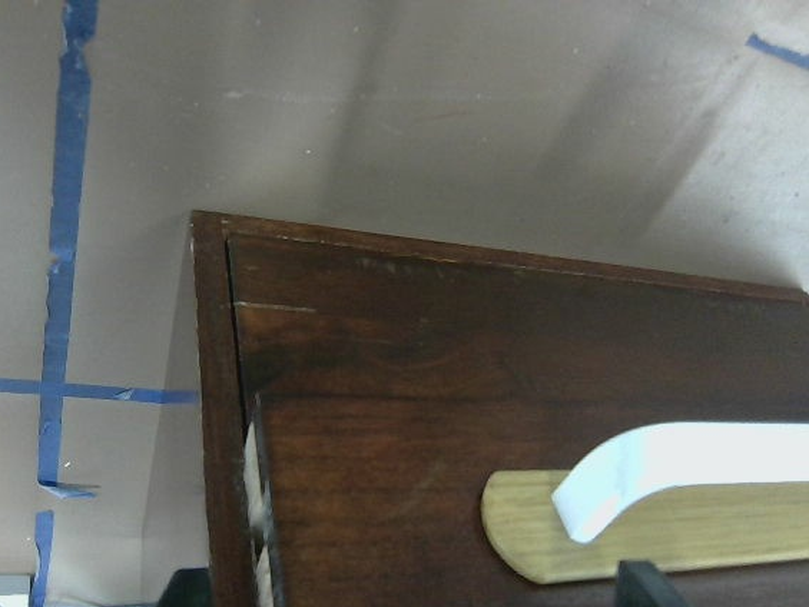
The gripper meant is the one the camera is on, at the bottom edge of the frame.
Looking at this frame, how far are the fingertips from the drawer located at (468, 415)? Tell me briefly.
It measures 6.2 centimetres.

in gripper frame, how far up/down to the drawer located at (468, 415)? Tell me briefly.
It's 3.1 centimetres up.

